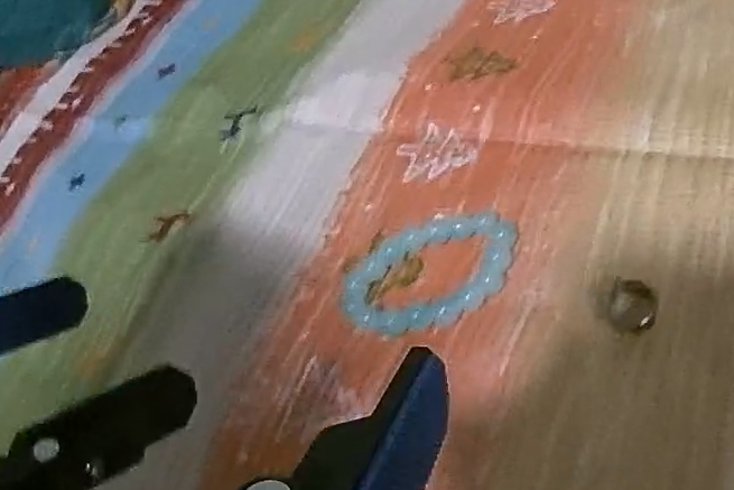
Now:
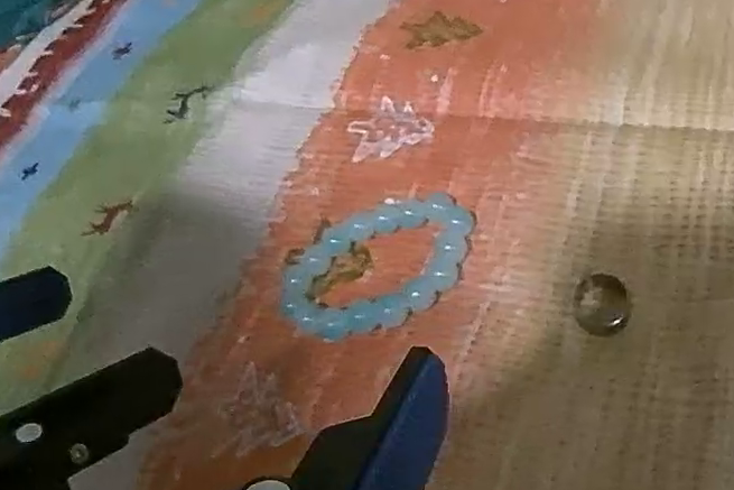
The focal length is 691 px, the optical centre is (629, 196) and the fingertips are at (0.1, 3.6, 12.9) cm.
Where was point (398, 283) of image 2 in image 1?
[450, 287]
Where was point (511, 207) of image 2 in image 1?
[550, 223]
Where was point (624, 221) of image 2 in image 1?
[650, 236]
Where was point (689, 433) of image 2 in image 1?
[707, 416]
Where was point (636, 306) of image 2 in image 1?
[661, 308]
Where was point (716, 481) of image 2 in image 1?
[731, 455]
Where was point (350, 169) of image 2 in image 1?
[400, 188]
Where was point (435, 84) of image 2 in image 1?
[477, 113]
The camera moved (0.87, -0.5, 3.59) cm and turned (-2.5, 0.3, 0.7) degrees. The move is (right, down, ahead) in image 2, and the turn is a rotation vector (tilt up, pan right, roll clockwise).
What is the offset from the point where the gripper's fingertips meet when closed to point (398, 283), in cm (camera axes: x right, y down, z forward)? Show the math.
Same point in image 1: (450, 287)
Lens distortion: too large to triangulate
Depth ≈ 23.6 cm
Right of the camera ≈ -8.3 cm
Down from the camera ≈ 3.1 cm
Offset = (right, down, depth) − fingertips = (-8.3, 3.1, 23.6) − (0.1, 3.6, 12.9) = (-8.4, -0.5, 10.7) cm
Between the fingers? no
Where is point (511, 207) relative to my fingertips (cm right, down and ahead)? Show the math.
Same point in image 1: (550, 223)
Lens distortion: small
With the camera's turn undone = (550, 223) rotated by (2.5, -0.3, -0.7) degrees = (547, 194)
Shift in x = 547 − 511 = 36 px
Pixels from centre = 547 − 629 = -82 px
Depth = (focal length × move right − pixels from centre × move ahead) / shift = (691 × 0.87 − (-82) × 3.59) / 36 = (601.17 − (-294.38)) / 36 = 895.55 / 36 = 24.9 cm
Right of the camera = (x − centre x) × depth / focal length = (511 − 629) × 24.9 / 691 = -4.3 cm
Down from the camera = (y − centre y) × depth / focal length = (207 − 196) × 24.9 / 691 = 0.4 cm
Offset = (right, down, depth) − fingertips = (-4.3, 0.4, 24.9) − (0.1, 3.6, 12.9) = (-4.4, -3.2, 12.0) cm
Between the fingers? no
